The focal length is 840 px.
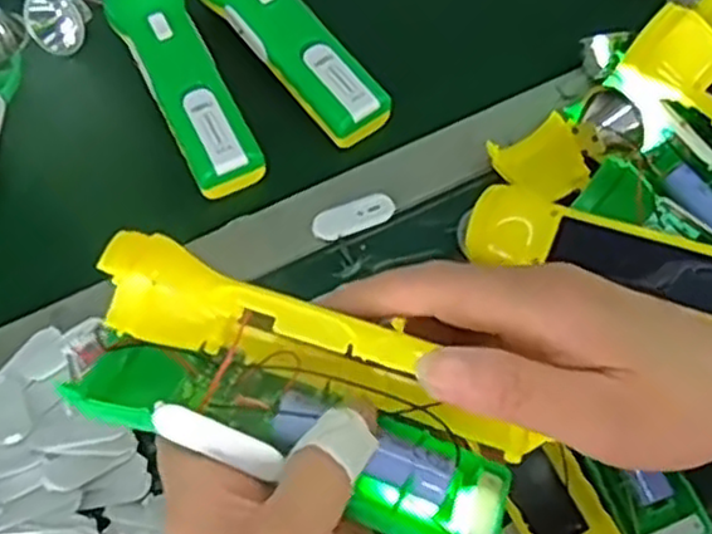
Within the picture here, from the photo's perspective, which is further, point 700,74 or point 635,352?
point 700,74

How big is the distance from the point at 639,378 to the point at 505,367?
0.041 metres

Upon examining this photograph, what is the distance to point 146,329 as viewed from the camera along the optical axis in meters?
0.309

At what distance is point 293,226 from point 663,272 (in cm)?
20.7

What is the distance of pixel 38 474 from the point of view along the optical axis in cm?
40.8

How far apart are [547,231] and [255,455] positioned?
233 millimetres

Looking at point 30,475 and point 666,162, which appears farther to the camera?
point 666,162

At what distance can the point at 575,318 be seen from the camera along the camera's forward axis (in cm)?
27.0

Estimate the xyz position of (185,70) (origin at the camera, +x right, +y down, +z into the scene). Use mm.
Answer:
(-106, -122, 517)

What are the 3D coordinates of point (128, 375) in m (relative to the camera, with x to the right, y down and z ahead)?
(-0.086, 0.041, 0.315)

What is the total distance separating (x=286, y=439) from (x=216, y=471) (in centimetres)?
2.6

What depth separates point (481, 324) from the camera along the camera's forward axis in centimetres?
28.0

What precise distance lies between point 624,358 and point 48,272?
1.190 ft

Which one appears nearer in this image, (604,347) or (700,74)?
(604,347)

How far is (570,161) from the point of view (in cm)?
49.1

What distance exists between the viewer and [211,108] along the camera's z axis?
50.2cm

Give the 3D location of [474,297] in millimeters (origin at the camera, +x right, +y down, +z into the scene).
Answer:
(39, 10, 279)

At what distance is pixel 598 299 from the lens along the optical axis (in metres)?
0.273

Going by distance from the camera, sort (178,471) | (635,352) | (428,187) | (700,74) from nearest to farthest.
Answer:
(635,352)
(178,471)
(700,74)
(428,187)

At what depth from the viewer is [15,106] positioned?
56.5 cm

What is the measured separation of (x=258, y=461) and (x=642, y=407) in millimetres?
126

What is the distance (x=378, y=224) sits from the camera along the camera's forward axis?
0.496m

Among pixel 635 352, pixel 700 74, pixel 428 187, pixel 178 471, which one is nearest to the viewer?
pixel 635 352
